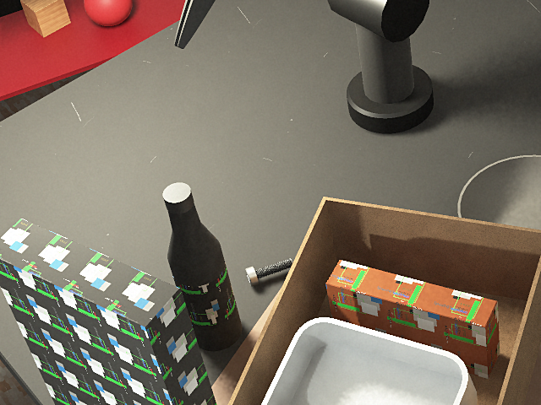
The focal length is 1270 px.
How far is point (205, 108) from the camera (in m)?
1.783
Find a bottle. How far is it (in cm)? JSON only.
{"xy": [200, 272], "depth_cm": 137.8}
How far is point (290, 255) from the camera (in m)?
1.561
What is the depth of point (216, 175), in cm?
168.3
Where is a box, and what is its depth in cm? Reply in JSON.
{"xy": [418, 313], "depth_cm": 135.6}
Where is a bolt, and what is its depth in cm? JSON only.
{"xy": [266, 271], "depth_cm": 152.8}
